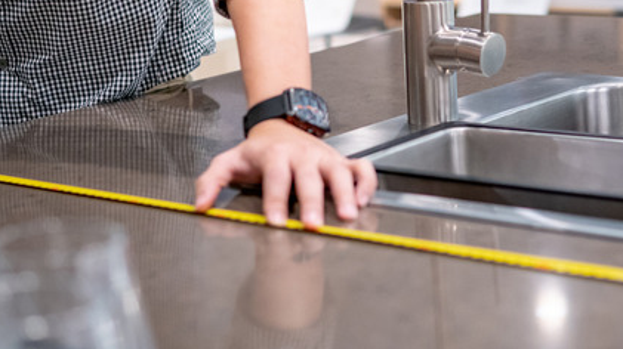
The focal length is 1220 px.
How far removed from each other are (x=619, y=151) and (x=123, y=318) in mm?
759

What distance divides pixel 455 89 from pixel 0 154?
0.47m

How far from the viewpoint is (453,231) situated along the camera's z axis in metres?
0.90

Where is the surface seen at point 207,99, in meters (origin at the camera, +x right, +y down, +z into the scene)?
(-0.12, -0.09, 1.44)

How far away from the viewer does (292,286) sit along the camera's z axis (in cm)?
81

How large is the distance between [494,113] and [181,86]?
0.42 meters

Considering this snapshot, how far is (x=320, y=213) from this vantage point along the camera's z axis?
939mm

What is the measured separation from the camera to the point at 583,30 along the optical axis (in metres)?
1.79

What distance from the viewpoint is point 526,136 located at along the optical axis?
1207mm

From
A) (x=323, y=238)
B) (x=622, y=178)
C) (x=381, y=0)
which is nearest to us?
(x=323, y=238)

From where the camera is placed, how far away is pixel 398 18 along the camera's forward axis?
194 inches

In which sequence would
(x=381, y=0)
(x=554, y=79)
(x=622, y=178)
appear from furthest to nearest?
(x=381, y=0) > (x=554, y=79) > (x=622, y=178)

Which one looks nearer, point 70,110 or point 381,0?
point 70,110

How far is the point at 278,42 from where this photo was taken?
1147mm

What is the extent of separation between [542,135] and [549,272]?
0.40 metres

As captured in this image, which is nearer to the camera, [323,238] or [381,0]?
[323,238]

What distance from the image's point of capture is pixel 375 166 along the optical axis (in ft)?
3.68

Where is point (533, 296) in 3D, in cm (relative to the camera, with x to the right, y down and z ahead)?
(14, 8, 77)

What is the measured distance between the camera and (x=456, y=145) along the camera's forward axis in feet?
4.08

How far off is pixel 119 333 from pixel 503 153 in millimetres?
789

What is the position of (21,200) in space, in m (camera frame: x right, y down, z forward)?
(-0.25, 0.02, 1.06)

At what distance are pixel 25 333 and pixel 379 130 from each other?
0.78 m

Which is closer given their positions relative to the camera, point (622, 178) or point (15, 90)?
point (622, 178)
